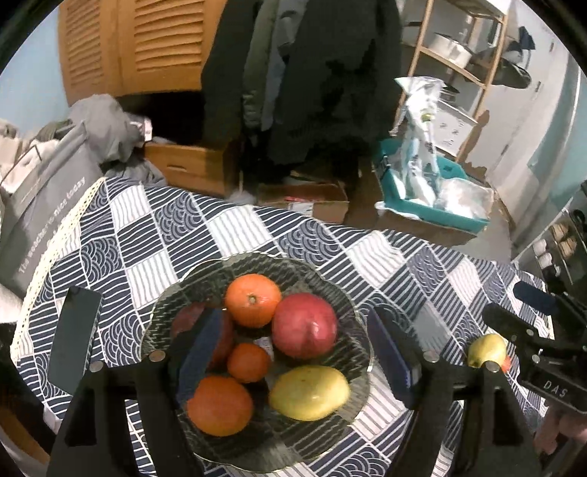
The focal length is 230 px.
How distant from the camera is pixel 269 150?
1.666 feet

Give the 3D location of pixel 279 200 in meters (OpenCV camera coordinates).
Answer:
(-0.042, -0.118, 0.721)

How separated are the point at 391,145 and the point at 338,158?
16.3cm

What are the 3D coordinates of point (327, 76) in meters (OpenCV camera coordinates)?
(0.066, -0.315, 0.372)

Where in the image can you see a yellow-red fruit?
(485, 350)

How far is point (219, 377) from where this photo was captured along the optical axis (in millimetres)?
194

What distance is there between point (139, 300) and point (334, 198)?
61.3cm

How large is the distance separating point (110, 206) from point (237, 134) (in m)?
0.34

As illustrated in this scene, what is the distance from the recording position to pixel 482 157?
131.2 cm

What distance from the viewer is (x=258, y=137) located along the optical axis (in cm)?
54.5

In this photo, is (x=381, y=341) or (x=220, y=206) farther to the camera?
(x=220, y=206)

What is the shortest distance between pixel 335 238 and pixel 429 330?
0.647 ft

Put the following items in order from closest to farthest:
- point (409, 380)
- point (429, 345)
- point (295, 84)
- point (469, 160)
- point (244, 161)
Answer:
1. point (409, 380)
2. point (429, 345)
3. point (295, 84)
4. point (244, 161)
5. point (469, 160)

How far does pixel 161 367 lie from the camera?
6.3 centimetres

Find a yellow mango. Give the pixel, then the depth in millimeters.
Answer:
(310, 391), 175 millimeters

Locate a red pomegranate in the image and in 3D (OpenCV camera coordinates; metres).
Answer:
(305, 325), at (0.011, 0.082, 0.212)

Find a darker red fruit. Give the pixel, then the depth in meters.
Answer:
[189,317], 0.207 meters

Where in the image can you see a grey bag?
(40, 214)

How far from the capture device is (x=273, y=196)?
2.431 feet

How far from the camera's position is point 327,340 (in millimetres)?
214

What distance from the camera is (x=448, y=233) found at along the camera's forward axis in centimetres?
54.1

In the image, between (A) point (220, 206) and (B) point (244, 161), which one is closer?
(A) point (220, 206)

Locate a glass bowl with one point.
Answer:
[345,306]
